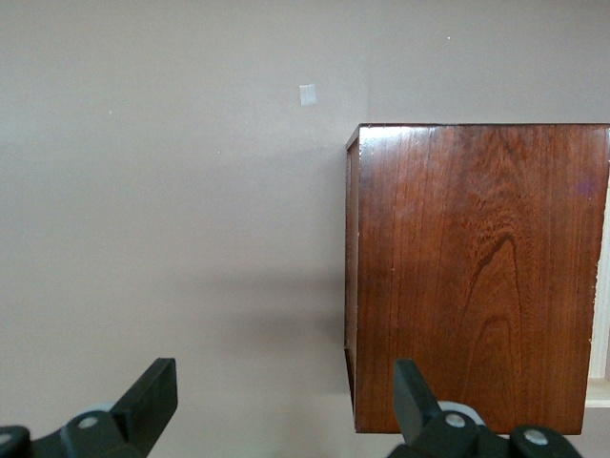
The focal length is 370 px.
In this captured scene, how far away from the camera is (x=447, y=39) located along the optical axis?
0.556m

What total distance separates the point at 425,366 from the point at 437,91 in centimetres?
40.6

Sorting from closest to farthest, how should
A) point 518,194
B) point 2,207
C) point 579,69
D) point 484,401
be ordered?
point 518,194 → point 484,401 → point 579,69 → point 2,207

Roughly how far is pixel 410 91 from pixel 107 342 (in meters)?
0.652

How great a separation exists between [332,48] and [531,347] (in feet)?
1.592

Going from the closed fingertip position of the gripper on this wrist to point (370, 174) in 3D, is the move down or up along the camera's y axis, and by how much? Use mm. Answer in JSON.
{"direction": "up", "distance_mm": 123}

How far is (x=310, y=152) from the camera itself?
0.583 meters

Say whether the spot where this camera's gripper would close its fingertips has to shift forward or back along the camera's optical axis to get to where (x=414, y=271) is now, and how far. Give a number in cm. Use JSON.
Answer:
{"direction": "forward", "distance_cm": 22.8}

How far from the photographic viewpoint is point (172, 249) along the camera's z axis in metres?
0.609

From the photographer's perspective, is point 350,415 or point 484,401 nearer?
point 484,401

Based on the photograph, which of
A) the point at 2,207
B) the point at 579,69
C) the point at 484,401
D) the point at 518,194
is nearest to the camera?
the point at 518,194

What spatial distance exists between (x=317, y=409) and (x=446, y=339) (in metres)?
0.334

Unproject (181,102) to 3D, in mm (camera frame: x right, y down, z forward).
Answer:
(-199, -205, 578)

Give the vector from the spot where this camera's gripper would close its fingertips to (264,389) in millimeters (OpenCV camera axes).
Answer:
(-65, 209, 473)

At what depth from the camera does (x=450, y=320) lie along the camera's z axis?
39.9cm

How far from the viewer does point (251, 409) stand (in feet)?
2.111

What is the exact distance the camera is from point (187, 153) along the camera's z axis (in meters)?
0.588

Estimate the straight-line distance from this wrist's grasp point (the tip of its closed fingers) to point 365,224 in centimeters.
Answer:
24.4

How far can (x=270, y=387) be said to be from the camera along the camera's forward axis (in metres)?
0.637

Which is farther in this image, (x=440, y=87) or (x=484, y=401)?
(x=440, y=87)

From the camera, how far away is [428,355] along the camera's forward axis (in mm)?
405

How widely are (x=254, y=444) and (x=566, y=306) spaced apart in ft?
1.776

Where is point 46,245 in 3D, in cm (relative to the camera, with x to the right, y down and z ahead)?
(-43.9, 2.1, 61.4)

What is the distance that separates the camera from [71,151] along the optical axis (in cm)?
59.2

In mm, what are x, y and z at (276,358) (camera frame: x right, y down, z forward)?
(-53, 213, 630)

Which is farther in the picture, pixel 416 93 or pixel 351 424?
pixel 351 424

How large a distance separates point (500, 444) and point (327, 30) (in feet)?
1.925
